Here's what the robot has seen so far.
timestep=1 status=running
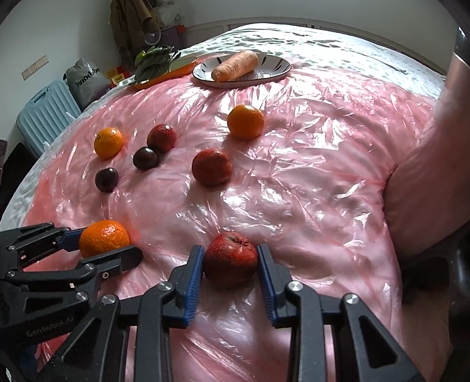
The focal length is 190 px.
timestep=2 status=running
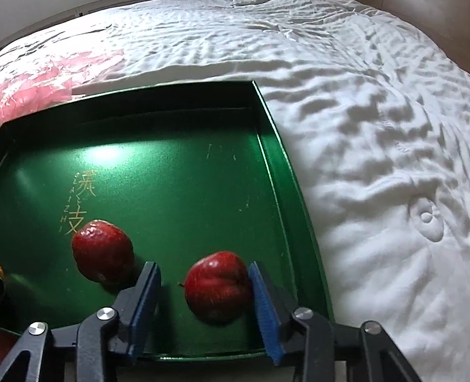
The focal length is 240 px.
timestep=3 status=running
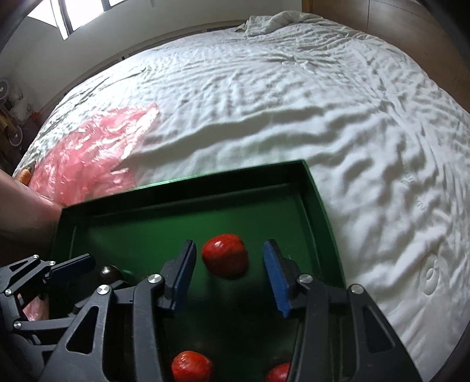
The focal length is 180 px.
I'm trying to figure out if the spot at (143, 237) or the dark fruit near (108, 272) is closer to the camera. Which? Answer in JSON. {"estimate": "dark fruit near (108, 272)"}
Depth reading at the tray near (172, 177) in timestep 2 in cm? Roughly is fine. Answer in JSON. {"estimate_cm": 18}
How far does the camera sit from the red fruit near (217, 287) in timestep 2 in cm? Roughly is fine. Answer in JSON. {"estimate_cm": 10}
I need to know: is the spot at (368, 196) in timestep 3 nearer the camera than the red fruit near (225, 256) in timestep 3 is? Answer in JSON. {"estimate": false}
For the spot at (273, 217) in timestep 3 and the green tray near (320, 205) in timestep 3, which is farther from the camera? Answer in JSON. {"estimate": "spot at (273, 217) in timestep 3"}
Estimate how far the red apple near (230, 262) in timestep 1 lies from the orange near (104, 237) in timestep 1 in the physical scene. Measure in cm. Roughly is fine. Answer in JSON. {"estimate_cm": 10}
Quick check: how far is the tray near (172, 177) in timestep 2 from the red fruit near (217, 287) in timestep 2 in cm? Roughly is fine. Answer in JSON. {"estimate_cm": 10}
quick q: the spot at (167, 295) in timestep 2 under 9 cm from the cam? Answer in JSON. {"estimate": false}
